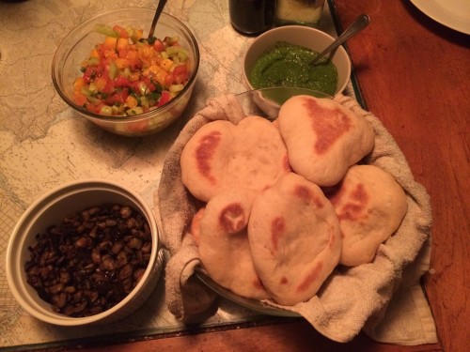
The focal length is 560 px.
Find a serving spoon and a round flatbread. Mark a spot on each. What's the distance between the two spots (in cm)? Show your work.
Serving spoon: pixel (345, 36), depth ≈ 75.6 cm
Round flatbread: pixel (293, 238), depth ≈ 55.5 cm
Offset across the image ≈ 26.7 cm
Depth offset = 75.6 - 55.5 = 20.1 cm
Straight-line distance = sqrt(offset across the image^2 + depth offset^2) = sqrt(26.7^2 + 20.1^2) = 33.4 cm
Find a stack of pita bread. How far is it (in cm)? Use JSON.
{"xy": [288, 199], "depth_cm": 54.8}
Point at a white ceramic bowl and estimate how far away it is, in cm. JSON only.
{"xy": [55, 215], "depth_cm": 64.6}
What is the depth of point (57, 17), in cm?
86.9
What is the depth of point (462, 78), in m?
0.819
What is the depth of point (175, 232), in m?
0.585
